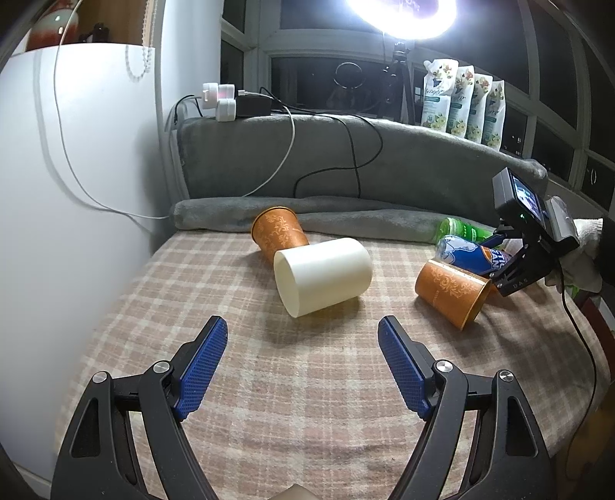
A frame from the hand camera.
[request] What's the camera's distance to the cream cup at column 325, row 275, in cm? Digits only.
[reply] 23.3
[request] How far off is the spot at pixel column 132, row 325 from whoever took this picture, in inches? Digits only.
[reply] 8.9
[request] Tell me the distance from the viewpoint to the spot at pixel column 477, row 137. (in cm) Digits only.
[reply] 44.7
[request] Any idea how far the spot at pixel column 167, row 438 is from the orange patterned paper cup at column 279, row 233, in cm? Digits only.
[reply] 26.8
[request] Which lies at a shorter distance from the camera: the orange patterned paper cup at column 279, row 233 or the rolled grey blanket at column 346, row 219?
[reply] orange patterned paper cup
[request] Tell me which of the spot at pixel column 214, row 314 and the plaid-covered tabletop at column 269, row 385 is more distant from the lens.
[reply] spot at pixel column 214, row 314
